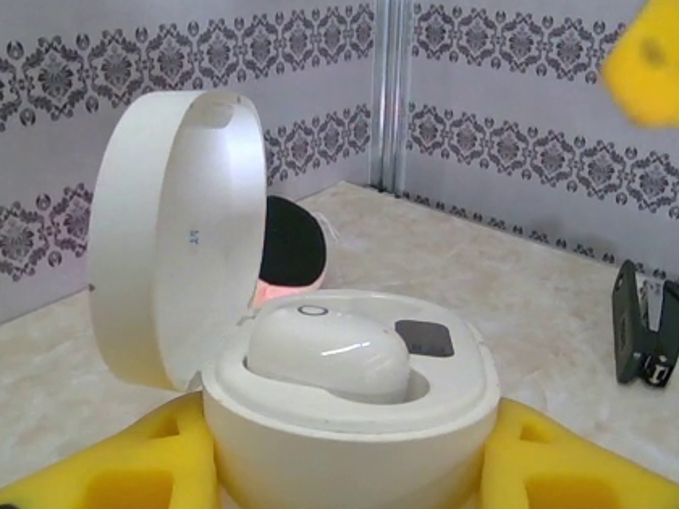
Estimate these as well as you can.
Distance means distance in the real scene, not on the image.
direct distance the spot at (584, 134)–the spot at (272, 2): 39.1 centimeters
range to the spot at (122, 454): 7.8 centimeters
z offset the spot at (510, 151) from the spot at (361, 387): 72.1 centimeters
the open charging case located at (351, 450) z-depth: 7.4 centimeters
distant one of the spot at (598, 327), the spot at (272, 2): The spot at (272, 2)
distance camera to the spot at (584, 134): 73.5 centimeters
the spot at (361, 387) ↔ the open charging case located at (351, 450) distance: 1.0 centimeters
the spot at (634, 197) observed depth: 72.3 centimeters
